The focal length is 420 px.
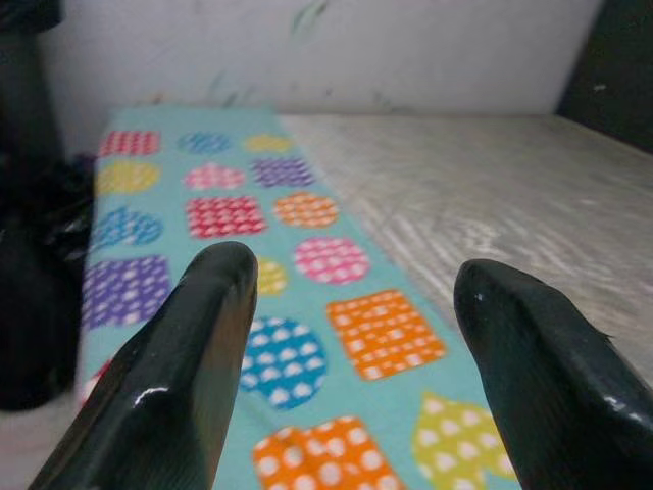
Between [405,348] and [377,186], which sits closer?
[405,348]

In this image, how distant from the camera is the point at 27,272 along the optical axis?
0.736m

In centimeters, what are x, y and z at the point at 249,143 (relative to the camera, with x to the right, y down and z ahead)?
(-20.3, -25.5, 105.6)

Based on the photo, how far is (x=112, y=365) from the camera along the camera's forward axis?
0.063 meters

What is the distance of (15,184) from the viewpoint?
867 mm

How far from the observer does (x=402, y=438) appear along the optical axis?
0.457 m

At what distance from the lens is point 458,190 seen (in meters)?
1.011

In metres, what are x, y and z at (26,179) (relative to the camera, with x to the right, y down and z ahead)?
(-0.641, -0.135, 0.870)

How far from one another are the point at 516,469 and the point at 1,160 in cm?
107.0

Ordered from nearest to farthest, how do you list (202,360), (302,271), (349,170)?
(202,360) → (302,271) → (349,170)

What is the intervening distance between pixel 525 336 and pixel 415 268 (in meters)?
0.667

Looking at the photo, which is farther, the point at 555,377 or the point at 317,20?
the point at 317,20

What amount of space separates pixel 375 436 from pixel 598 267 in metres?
0.604

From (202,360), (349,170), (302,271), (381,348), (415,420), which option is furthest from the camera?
(349,170)

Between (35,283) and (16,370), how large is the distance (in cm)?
20.1

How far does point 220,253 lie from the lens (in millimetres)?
94

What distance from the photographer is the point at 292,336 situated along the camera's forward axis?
1.832ft

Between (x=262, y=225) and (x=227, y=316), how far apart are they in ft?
2.302

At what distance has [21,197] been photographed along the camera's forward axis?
2.711 feet

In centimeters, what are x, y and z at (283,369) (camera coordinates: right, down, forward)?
(-5.7, 15.6, 51.3)

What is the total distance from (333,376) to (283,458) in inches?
4.69

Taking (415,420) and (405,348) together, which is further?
(405,348)

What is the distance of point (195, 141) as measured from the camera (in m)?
1.022
